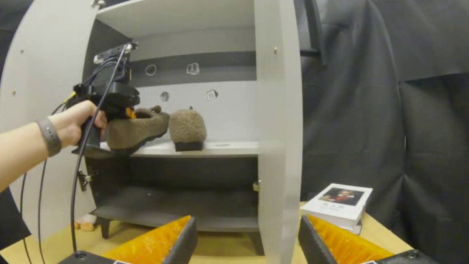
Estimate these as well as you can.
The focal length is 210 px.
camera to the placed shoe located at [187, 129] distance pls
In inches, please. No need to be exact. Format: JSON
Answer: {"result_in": 14}
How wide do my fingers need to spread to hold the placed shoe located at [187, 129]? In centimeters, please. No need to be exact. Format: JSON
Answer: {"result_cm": 7}
